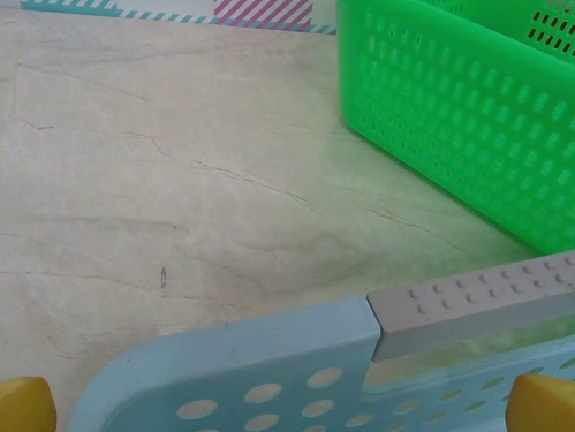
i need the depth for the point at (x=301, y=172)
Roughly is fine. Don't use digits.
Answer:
two hundred fifty-nine millimetres
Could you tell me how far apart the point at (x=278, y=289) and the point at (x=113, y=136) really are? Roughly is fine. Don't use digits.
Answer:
one hundred forty-three millimetres
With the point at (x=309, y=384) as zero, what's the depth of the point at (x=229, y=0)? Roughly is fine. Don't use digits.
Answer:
three hundred six millimetres
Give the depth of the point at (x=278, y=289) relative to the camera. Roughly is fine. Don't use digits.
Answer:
two hundred two millimetres
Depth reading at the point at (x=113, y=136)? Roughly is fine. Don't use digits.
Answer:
two hundred sixty-six millimetres
